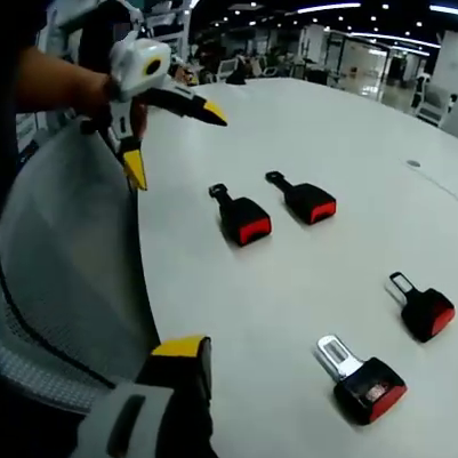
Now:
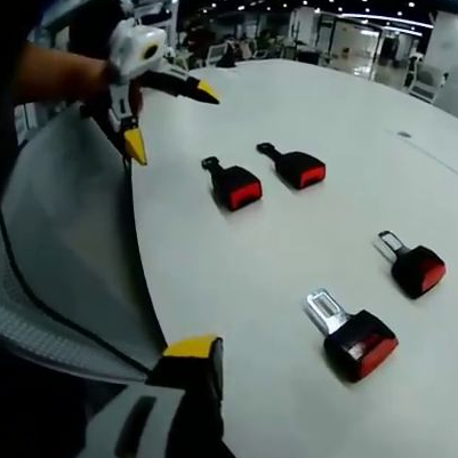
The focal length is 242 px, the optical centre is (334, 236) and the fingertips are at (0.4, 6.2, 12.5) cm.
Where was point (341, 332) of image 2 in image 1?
[351, 379]
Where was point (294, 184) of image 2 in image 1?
[304, 219]
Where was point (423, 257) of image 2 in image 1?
[433, 301]
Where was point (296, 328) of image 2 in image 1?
[306, 372]
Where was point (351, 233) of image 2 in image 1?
[361, 274]
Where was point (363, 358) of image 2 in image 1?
[373, 403]
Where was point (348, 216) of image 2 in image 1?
[359, 255]
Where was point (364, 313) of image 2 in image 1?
[375, 360]
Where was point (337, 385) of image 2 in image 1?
[346, 428]
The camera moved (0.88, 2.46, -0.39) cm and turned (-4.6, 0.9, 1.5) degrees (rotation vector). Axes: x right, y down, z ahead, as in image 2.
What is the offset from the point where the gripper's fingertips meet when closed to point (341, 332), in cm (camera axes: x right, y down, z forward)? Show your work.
In image 1: (351, 379)
Lens distortion: too large to triangulate
Depth ~ 18.1 cm
Right of the camera ~ 0.5 cm
Down from the camera ~ 7.6 cm
From the fingertips = (right, down, depth) - fingertips = (0.5, 7.6, 18.1) - (0.4, 6.2, 12.5) = (0.1, 1.4, 5.6) cm
If I closed now, would that point be between the fingertips? no
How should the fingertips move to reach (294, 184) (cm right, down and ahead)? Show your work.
In image 1: (304, 219)
Lens distortion: too large to triangulate
Depth ~ 32.9 cm
Right of the camera ~ -5.7 cm
Down from the camera ~ -7.2 cm
From the fingertips = (right, down, depth) - fingertips = (-5.7, -7.2, 32.9) - (0.4, 6.2, 12.5) = (-6.1, -13.4, 20.4) cm
If I closed now, would that point be between the fingertips? no
